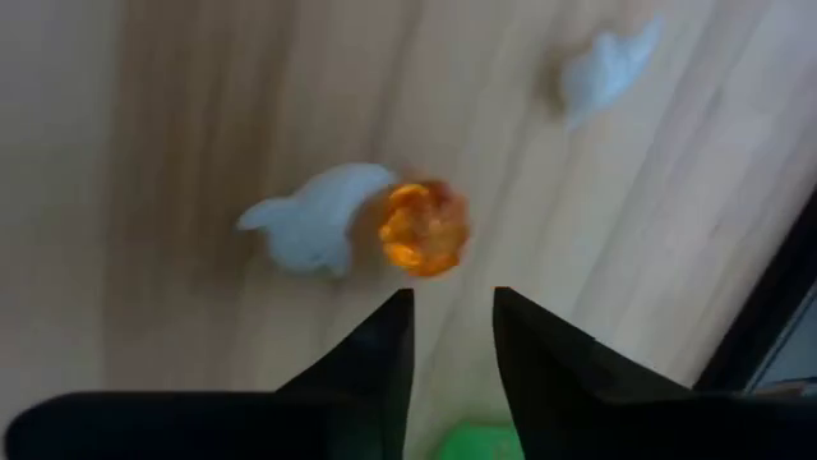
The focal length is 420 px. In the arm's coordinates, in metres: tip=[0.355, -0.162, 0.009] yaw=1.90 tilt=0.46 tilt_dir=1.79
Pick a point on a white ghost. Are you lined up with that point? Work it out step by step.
White ghost: pixel (304, 219)
Spot straight below the gripper: (426, 275)
Offset right in the image: about -0.033 m
Offset up in the image: about 0.024 m
Image right, in the arm's axes = (cos(yaw), sin(yaw)) = (cos(1.90), sin(1.90)) = (-0.323, 0.946)
Image up, in the arm's axes = (-sin(yaw), cos(yaw)) = (-0.946, -0.323)
Move = offset right * image right + offset up * image up = -0.033 * (-0.323, 0.946) + 0.024 * (-0.946, -0.323) = (-0.012, -0.039) m
Target = tip + move = (0.355, -0.162) + (-0.012, -0.039) = (0.343, -0.201) m
Distance to move = sqrt((-0.012)^2 + (-0.039)^2) = 0.041 m
Lined up (within 0.02 m)? 0.041 >= 0.02, so no
